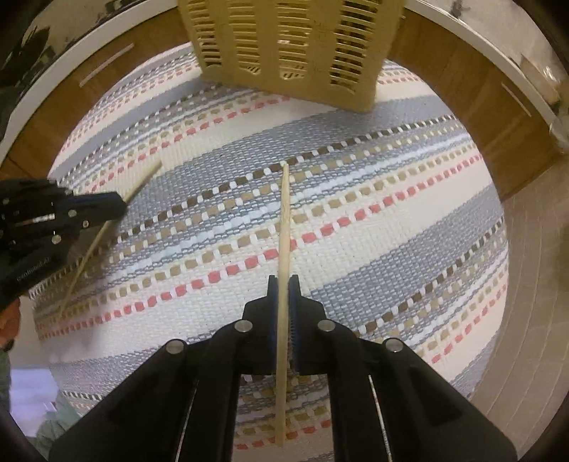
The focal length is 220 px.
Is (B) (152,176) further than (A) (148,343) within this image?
Yes

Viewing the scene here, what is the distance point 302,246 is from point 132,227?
0.433 ft

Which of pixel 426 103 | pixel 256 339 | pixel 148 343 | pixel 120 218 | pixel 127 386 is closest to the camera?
pixel 127 386

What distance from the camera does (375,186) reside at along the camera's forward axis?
0.492ft

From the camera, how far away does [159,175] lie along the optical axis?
0.16m

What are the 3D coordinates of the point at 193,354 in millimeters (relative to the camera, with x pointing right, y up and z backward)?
(-30, -41, -60)

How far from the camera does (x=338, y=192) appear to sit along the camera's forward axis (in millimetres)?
149

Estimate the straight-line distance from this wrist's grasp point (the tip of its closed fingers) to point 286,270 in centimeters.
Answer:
1.3

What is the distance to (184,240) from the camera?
5.53 inches

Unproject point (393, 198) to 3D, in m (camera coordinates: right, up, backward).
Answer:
(0.082, 0.025, -0.147)

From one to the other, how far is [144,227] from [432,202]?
0.749 ft

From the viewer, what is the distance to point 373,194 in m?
0.15

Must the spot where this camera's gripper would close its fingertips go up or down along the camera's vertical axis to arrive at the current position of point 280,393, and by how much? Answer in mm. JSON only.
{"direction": "down", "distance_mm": 63}

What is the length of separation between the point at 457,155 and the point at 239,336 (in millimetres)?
243

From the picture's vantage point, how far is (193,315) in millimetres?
126

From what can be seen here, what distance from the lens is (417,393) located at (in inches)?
1.66

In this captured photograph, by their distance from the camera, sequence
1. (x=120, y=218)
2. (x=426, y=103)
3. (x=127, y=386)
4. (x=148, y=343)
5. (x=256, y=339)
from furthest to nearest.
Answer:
(x=426, y=103) > (x=120, y=218) > (x=148, y=343) > (x=256, y=339) > (x=127, y=386)

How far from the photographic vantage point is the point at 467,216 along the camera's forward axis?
14.3cm

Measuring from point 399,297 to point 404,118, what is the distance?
16.9 centimetres

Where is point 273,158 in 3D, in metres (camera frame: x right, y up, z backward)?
(-0.007, 0.054, -0.157)

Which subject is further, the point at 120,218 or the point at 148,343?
the point at 120,218

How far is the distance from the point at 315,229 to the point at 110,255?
16.3 cm

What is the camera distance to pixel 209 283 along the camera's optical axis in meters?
0.13

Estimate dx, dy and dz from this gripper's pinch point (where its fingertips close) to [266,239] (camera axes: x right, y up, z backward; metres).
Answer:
(-0.012, 0.031, -0.010)

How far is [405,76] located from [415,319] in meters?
0.28

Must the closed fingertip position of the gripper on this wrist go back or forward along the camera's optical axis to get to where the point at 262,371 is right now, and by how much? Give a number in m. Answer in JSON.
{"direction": "back", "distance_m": 0.063}

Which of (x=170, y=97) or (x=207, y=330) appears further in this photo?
(x=170, y=97)
